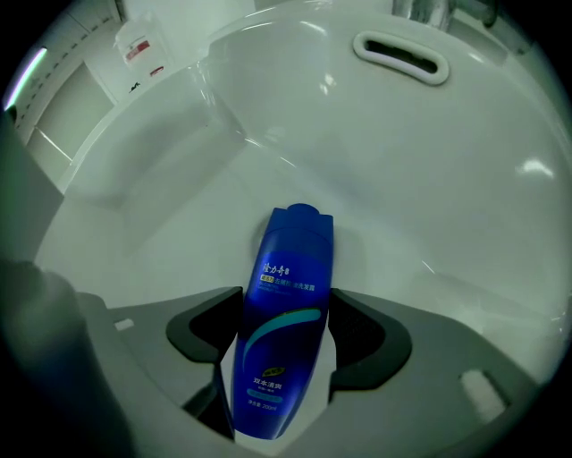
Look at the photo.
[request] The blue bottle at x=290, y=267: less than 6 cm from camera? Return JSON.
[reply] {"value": false}
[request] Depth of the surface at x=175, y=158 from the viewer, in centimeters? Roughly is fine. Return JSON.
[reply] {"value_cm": 16}
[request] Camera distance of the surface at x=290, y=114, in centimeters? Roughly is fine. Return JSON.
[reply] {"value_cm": 10}
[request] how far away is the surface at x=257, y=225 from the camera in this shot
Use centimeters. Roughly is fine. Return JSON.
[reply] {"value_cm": 13}
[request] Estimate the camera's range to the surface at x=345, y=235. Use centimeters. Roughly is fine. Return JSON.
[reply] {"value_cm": 12}
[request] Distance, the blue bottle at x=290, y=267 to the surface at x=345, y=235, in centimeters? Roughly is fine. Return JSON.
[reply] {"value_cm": 6}
